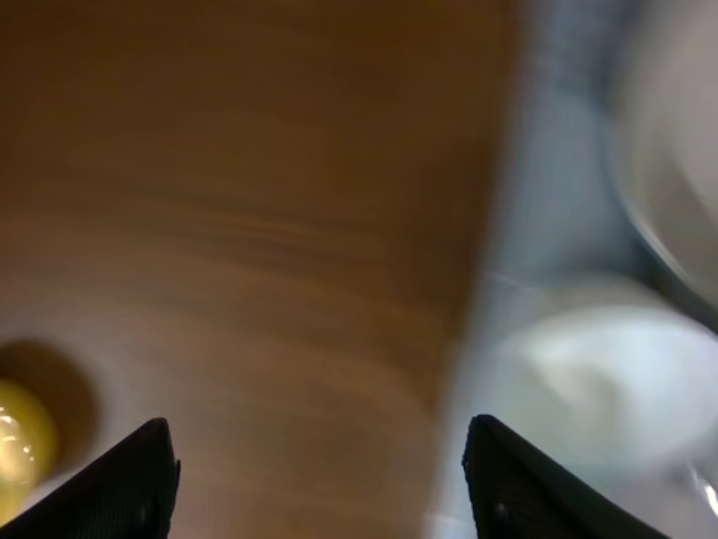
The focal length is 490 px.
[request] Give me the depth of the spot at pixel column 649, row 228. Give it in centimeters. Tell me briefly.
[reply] The spot at pixel column 649, row 228 is at a depth of 31.0 cm.
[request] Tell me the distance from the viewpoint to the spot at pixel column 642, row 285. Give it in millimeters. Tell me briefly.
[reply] From the lens, the spot at pixel column 642, row 285 is about 324 mm away.
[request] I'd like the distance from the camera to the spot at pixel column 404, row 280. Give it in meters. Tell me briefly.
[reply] The z-distance from the camera to the spot at pixel column 404, row 280 is 0.329 m.
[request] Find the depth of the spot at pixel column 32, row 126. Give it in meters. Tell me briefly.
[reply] The spot at pixel column 32, row 126 appears at a camera distance of 0.323 m.
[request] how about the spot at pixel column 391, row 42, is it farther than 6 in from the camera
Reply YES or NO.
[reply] YES
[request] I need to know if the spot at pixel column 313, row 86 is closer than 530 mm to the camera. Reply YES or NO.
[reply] YES
